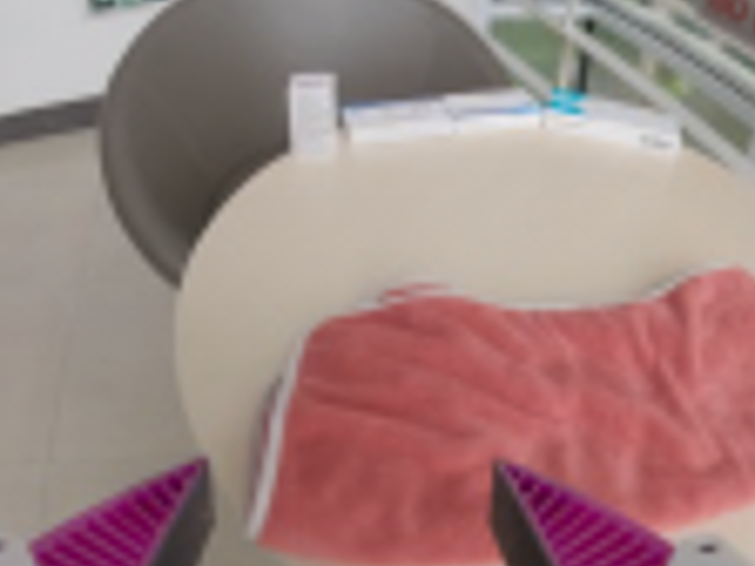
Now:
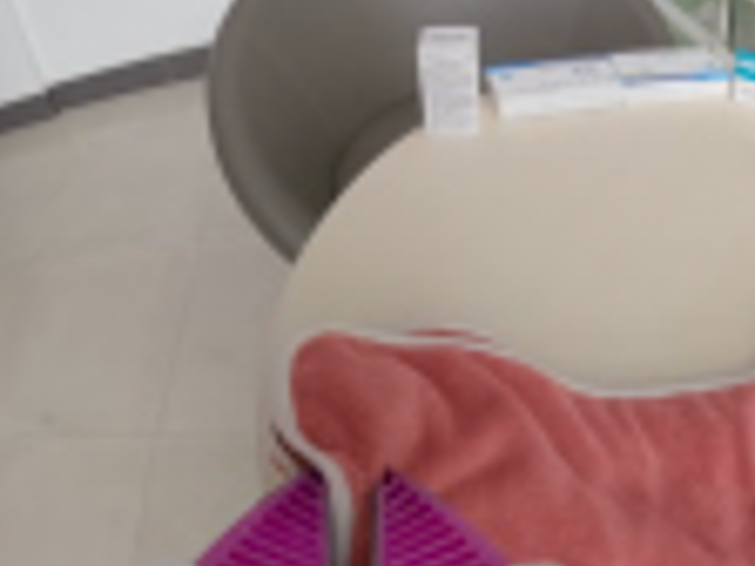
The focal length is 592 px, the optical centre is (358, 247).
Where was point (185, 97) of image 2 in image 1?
[60, 150]
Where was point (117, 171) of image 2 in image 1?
out of view
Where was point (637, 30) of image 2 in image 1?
[477, 78]
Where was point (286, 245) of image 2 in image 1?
[169, 270]
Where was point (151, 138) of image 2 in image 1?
[30, 186]
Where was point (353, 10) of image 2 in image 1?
[229, 65]
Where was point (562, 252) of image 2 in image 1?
[398, 235]
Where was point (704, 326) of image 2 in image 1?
[508, 279]
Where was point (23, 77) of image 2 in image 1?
out of view
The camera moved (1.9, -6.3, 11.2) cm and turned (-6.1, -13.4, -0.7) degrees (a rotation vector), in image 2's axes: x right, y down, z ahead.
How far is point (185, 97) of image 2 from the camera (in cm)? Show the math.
Match in image 1: (60, 150)
Lens distortion: too large to triangulate
Depth ≈ 232.0 cm
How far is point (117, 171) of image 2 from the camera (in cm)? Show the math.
Match in image 1: out of view, so can't triangulate
Depth ≈ 200.8 cm
